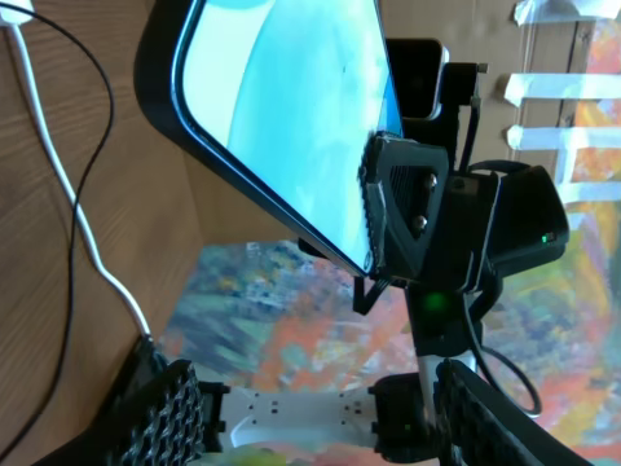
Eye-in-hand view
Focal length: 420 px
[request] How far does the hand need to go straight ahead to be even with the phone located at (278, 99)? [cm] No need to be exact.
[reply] 2
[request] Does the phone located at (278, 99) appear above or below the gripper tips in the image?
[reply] above
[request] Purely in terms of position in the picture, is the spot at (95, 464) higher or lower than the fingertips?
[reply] lower
